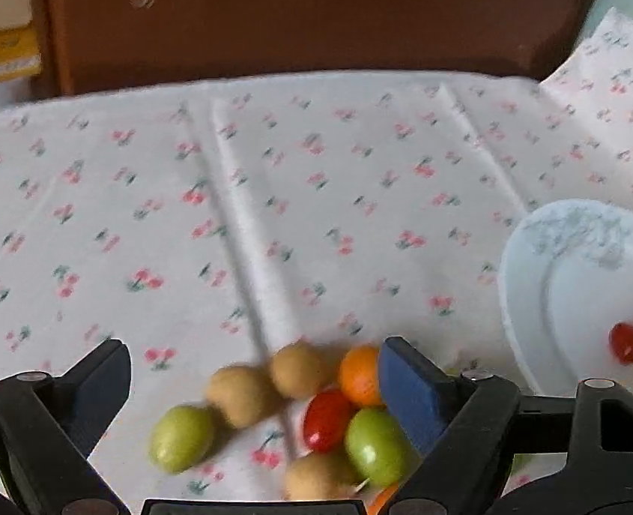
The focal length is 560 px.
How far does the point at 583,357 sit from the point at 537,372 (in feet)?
0.15

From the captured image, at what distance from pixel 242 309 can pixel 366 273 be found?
74 mm

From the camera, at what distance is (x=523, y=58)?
18.33 inches

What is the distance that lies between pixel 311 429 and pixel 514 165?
0.27 meters

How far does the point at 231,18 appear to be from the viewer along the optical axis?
1.174 feet

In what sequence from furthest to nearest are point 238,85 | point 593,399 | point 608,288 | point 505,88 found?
1. point 505,88
2. point 238,85
3. point 608,288
4. point 593,399

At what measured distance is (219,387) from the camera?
0.778 ft

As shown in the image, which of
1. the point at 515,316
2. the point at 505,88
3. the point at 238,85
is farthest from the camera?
the point at 505,88

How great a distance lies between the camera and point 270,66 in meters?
0.40

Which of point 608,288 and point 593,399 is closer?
point 593,399

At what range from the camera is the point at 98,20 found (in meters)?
0.33

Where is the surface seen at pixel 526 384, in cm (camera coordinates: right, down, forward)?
(11.6, 7.0, 28.8)

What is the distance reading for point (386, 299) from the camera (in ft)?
1.01

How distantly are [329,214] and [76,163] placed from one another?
160 mm

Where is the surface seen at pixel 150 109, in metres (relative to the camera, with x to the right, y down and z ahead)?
(-0.112, -0.100, 0.359)

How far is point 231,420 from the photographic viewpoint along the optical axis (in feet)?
0.78

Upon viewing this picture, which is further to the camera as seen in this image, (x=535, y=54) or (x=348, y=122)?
(x=535, y=54)

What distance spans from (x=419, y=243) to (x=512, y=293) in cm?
6.5

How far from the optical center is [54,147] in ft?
1.07

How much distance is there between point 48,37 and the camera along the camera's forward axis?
32.9 centimetres

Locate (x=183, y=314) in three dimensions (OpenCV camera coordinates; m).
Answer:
(-0.067, 0.029, 0.277)

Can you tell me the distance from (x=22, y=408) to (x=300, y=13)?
1.151 ft

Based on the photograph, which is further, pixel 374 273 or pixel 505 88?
pixel 505 88
